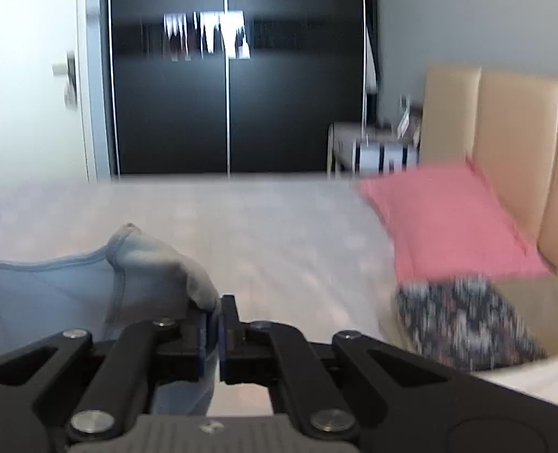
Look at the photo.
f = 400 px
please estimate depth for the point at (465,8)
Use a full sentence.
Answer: The point at (465,8) sits 1.50m from the camera.
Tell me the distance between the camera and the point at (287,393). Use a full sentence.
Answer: From the lens, the point at (287,393) is about 0.07m away.
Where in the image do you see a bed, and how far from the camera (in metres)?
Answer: (249,232), 1.29m
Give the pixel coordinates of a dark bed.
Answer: The camera can't see the dark bed from here.
